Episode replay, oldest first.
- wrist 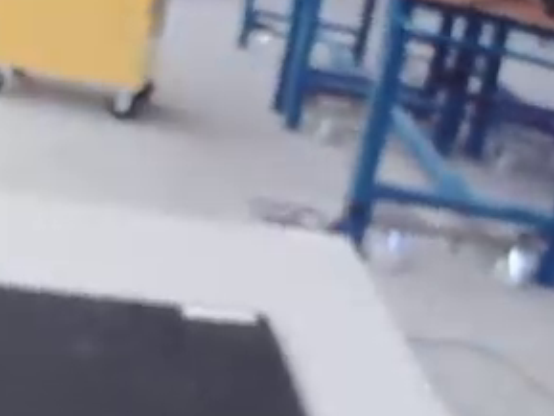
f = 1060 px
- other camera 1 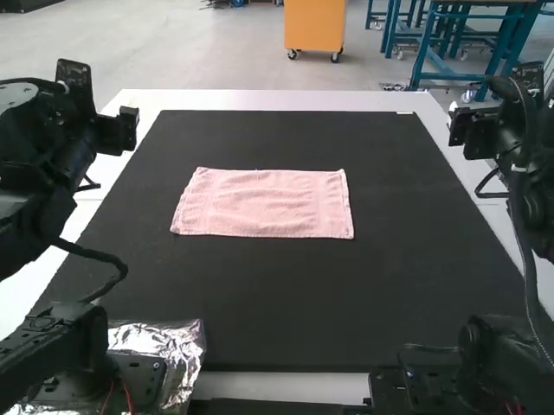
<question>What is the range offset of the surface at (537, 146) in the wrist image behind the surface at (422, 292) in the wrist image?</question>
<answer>The gap is 6.3 ft.</answer>
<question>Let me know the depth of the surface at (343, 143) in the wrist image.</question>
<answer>About 14.1 ft from the camera.</answer>
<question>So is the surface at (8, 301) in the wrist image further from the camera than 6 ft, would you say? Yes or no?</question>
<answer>no</answer>
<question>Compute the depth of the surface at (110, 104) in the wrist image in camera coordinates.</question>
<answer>It's about 13.4 ft away.</answer>
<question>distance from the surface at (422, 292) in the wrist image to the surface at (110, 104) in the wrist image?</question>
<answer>Straight line: 5.5 ft.</answer>
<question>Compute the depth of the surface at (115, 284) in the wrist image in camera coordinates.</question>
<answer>It's about 3.1 ft away.</answer>
